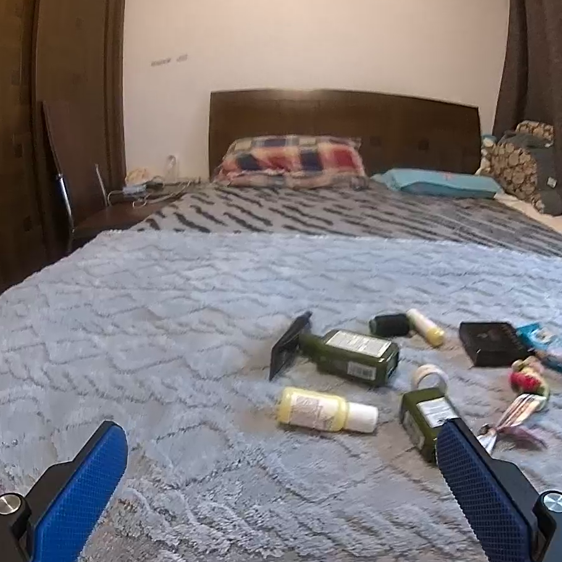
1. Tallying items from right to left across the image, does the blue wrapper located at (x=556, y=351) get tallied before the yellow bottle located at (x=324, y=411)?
Yes.
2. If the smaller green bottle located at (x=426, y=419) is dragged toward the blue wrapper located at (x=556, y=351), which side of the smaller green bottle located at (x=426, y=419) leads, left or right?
Right.
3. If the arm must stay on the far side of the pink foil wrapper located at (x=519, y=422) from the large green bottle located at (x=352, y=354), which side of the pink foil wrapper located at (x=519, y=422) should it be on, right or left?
Right.
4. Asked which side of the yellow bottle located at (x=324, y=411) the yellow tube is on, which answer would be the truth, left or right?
Right.
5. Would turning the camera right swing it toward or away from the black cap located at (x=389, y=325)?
Toward.
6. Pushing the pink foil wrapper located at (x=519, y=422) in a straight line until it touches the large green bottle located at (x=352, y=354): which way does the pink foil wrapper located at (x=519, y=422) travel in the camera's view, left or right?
Left.
